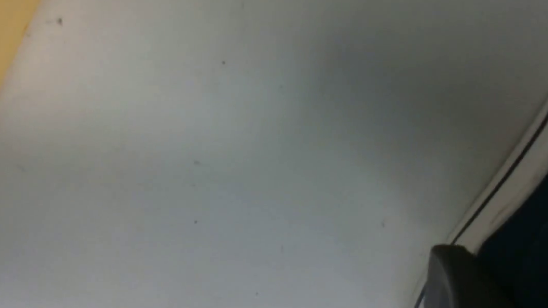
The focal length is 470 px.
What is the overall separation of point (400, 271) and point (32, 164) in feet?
0.389

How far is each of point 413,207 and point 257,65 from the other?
0.064m

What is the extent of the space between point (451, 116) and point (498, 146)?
1.7 cm

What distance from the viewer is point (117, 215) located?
14.7 cm

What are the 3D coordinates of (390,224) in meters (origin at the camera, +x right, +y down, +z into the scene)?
(0.036, 0.022, 0.143)

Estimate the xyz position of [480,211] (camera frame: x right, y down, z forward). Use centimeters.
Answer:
(6.3, 1.7, 14.0)

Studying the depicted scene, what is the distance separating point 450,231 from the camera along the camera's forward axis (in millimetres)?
142

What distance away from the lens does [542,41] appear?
0.429ft

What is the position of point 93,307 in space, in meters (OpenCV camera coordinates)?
(-0.059, 0.051, 0.154)

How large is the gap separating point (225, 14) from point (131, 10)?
27 mm

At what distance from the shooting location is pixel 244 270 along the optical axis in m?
0.148

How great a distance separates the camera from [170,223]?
14.6 centimetres

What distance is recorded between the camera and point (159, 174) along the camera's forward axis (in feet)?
0.471

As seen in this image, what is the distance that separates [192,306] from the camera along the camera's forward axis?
0.152m

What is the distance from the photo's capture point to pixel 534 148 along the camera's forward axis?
0.438ft

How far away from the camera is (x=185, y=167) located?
0.143 metres

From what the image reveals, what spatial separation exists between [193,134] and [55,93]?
1.64 inches

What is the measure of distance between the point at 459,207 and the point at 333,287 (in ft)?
0.152
